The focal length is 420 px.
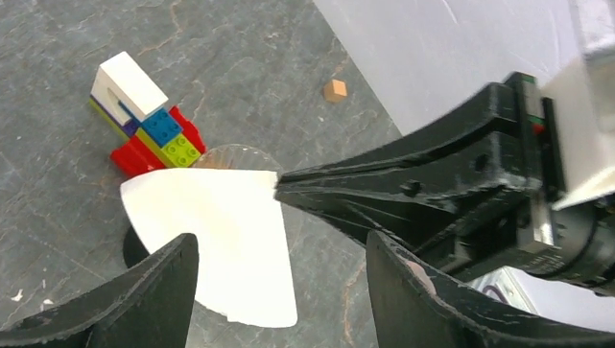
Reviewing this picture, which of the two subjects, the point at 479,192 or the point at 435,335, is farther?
the point at 479,192

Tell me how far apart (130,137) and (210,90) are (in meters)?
0.135

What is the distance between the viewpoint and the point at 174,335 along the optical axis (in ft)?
0.368

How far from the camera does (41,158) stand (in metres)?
0.404

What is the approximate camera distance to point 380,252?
0.422 ft

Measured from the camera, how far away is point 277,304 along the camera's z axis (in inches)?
11.06

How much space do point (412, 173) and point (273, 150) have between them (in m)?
0.399

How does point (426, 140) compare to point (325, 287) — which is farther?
point (325, 287)

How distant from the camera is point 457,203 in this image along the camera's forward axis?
181 mm

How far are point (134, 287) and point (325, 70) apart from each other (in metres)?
0.634

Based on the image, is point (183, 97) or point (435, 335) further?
point (183, 97)

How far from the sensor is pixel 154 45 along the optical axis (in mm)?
520

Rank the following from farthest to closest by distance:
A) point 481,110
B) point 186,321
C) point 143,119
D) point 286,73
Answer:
1. point 286,73
2. point 143,119
3. point 481,110
4. point 186,321

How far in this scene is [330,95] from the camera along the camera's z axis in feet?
2.173

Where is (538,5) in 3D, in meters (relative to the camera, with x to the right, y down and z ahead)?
(0.310, -0.227, 0.580)

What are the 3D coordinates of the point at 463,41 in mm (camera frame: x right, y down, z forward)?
(239, -203, 657)

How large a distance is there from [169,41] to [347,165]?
413 millimetres

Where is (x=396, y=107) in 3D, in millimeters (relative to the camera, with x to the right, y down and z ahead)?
(158, -117, 754)

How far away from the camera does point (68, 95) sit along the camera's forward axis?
0.439 metres

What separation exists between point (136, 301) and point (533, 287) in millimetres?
866

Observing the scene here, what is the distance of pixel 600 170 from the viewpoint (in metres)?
0.143

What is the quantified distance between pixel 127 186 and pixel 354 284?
399mm

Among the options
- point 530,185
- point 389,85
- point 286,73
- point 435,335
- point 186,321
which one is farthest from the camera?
point 389,85
